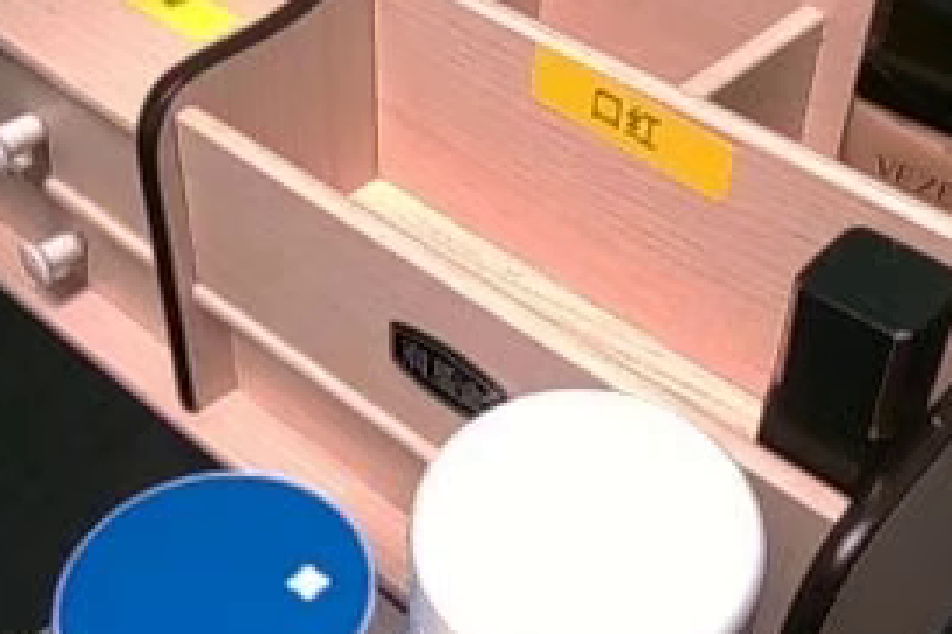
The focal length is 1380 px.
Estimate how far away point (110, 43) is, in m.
0.31
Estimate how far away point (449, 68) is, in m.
0.30
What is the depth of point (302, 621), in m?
0.23
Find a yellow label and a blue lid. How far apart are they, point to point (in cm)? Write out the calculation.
Yellow label: pixel (621, 117), depth ≈ 27.3 cm
Blue lid: pixel (218, 593), depth ≈ 23.3 cm
Offset across the image ≈ 11.1 cm
Depth offset = 27.3 - 23.3 = 4.0 cm
Total distance = sqrt(offset across the image^2 + depth offset^2) = sqrt(11.1^2 + 4.0^2) = 11.8 cm
